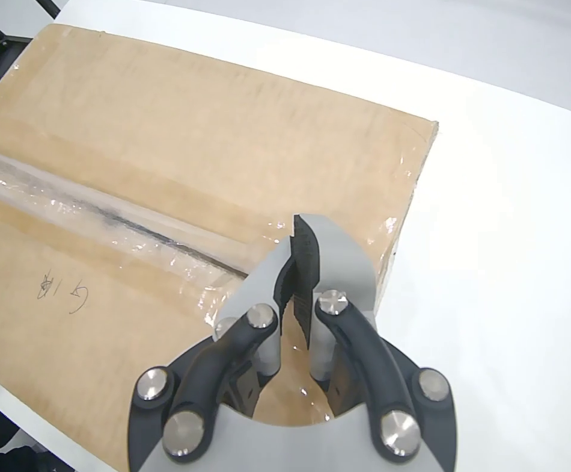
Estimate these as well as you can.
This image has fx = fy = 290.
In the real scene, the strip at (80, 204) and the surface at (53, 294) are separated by 0.052 m, point to point.
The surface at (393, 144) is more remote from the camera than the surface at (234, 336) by 0.073 m.
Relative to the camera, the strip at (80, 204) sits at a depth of 0.174 m.
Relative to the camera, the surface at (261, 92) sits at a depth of 0.176 m.
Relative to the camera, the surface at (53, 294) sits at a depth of 0.170 m.
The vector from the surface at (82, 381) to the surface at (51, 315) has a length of 0.041 m.
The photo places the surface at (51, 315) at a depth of 0.169 m.
